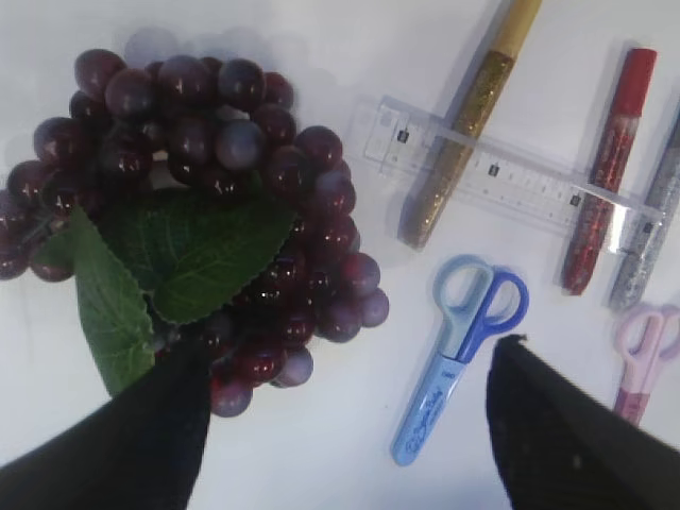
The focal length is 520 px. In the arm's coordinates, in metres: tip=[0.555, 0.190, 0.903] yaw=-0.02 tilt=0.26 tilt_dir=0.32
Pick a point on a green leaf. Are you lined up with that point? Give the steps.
Green leaf: at (249, 233)
Where the gripper would land: (297, 268)
Gap right in the picture ≈ -0.016 m
Gap up in the picture ≈ 0.014 m
Picture right, in the arm's axes = (cos(yaw), sin(yaw)) = (cos(-0.02), sin(-0.02)) = (1.000, -0.020)
Picture up, in the arm's axes = (-sin(yaw), cos(yaw)) = (0.020, 1.000)
Move = gap right * picture right + gap up * picture up = -0.016 * (1.000, -0.020) + 0.014 * (0.020, 1.000) = (-0.016, 0.014) m
New position = tip + move = (0.555, 0.190) + (-0.016, 0.014) = (0.539, 0.204) m
Distance to move = sqrt((-0.016)^2 + 0.014^2) = 0.021 m
Lined up (within 0.02 m)? 0.021 >= 0.02, so no
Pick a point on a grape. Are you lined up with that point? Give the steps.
Grape: at (98, 66)
Where the gripper would land: (297, 268)
Gap right in the picture ≈ -0.064 m
Gap up in the picture ≈ 0.070 m
Picture right, in the arm's axes = (cos(yaw), sin(yaw)) = (cos(-0.02), sin(-0.02)) = (1.000, -0.020)
Picture up, in the arm's axes = (-sin(yaw), cos(yaw)) = (0.020, 1.000)
Move = gap right * picture right + gap up * picture up = -0.064 * (1.000, -0.020) + 0.070 * (0.020, 1.000) = (-0.063, 0.071) m
New position = tip + move = (0.555, 0.190) + (-0.063, 0.071) = (0.492, 0.261) m
Distance to move = sqrt((-0.063)^2 + 0.071^2) = 0.095 m
Lined up (within 0.02 m)? 0.095 >= 0.02, so no
